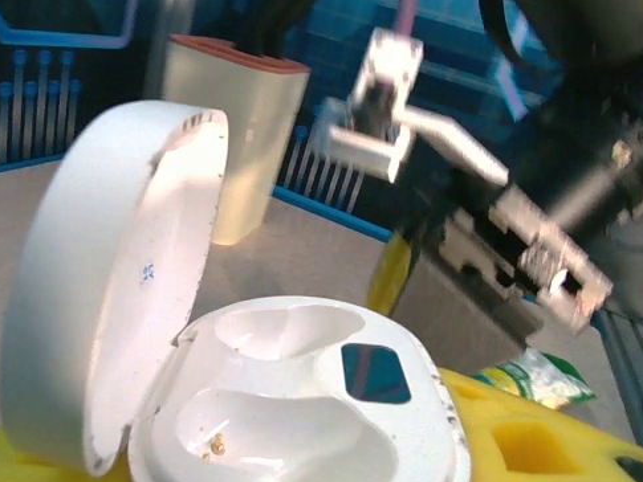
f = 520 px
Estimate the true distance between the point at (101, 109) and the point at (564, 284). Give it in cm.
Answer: ~72.6 centimeters
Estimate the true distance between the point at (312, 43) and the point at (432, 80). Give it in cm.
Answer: ~18.4 centimeters
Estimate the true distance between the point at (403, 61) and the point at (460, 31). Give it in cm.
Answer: ~54.7 centimeters
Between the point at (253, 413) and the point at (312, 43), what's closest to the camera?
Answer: the point at (253, 413)
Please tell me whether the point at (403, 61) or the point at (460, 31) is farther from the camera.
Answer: the point at (460, 31)
